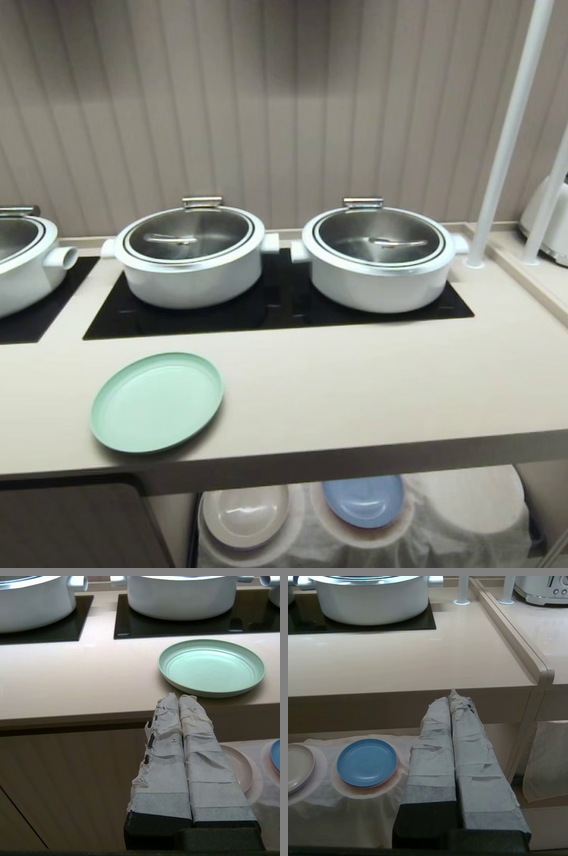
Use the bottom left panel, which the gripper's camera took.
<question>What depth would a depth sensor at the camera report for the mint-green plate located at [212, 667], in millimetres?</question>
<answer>507</answer>
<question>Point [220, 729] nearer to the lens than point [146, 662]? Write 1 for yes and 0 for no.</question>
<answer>1</answer>
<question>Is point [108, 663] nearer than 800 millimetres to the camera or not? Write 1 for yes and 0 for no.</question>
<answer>1</answer>
